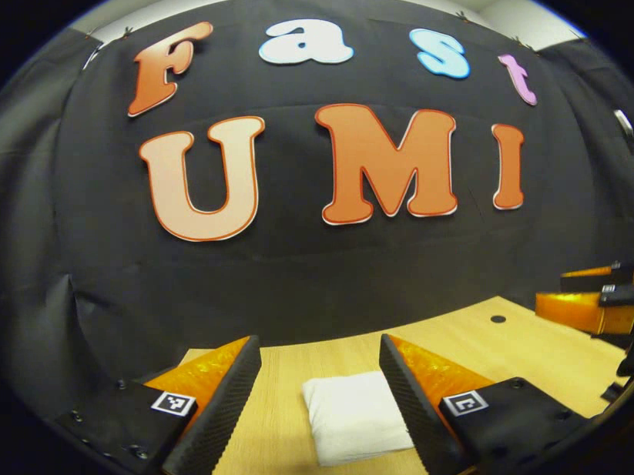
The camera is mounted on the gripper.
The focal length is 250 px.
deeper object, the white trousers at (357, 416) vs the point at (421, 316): The point at (421, 316).
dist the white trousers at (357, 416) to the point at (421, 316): 404 millimetres.
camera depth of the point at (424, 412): 60 millimetres.
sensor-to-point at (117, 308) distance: 515 millimetres.
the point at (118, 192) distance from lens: 459 millimetres.
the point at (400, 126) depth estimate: 452 millimetres.
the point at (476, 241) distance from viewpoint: 548 millimetres.
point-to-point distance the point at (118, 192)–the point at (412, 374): 683 millimetres.
